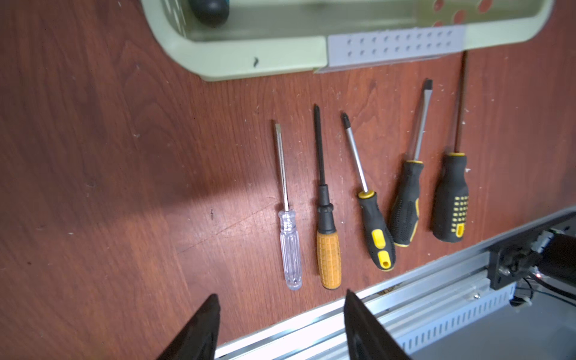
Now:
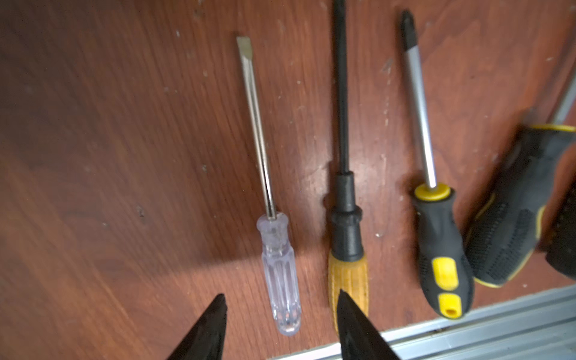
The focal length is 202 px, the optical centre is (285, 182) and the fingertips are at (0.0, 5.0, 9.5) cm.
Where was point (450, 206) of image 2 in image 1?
[375, 200]
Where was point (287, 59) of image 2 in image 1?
[294, 131]
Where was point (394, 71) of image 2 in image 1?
[342, 136]
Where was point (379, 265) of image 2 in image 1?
[345, 243]
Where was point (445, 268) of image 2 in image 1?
[378, 235]
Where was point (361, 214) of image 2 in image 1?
[333, 207]
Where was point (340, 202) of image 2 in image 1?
[321, 200]
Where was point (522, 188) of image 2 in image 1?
[407, 190]
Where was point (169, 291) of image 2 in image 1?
[218, 266]
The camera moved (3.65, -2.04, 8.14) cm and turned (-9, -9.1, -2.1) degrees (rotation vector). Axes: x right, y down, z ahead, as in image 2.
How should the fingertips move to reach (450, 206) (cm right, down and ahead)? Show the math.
Match in image 1: (375, 200)
Lens distortion: small
With the camera's turn undone = (375, 200) rotated by (9, 9.1, 2.1) degrees = (416, 173)
Parallax in x = 416 - 450 = -34 px
Pixels from centre = 416 - 285 = 131 px
Depth = (focal length * move right - pixels from centre * move ahead) / parallax = (202 * 3.65 - 131 * 8.14) / (-34) = (737.3 - 1066.34) / (-34) = -329.04 / (-34) = 9.7 cm
Right of the camera = (x - centre x) * depth / focal length = (450 - 285) * 9.7 / 202 = 7.9 cm
Down from the camera = (y - centre y) * depth / focal length = (206 - 182) * 9.7 / 202 = 1.2 cm
From the fingertips = (right, down, depth) - fingertips = (7.9, 1.2, 9.7) - (0.0, 5.0, 9.5) = (7.9, -3.8, 0.2) cm
Between the fingers? no
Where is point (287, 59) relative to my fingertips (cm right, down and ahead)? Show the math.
Match in image 1: (294, 131)
Lens distortion: small
With the camera's turn undone = (294, 131) rotated by (9, 9.1, 2.1) degrees = (331, 95)
Parallax in x = 331 - 287 = 44 px
Pixels from centre = 331 - 285 = 46 px
Depth = (focal length * move right - pixels from centre * move ahead) / parallax = (202 * 3.65 - 46 * 8.14) / 44 = (737.3 - 374.44) / 44 = 362.86 / 44 = 8.2 cm
Right of the camera ~ 0.1 cm
Down from the camera ~ -4.7 cm
From the fingertips = (right, down, depth) - fingertips = (0.1, -4.7, 8.2) - (0.0, 5.0, 9.5) = (0.1, -9.7, -1.3) cm
Between the fingers? no
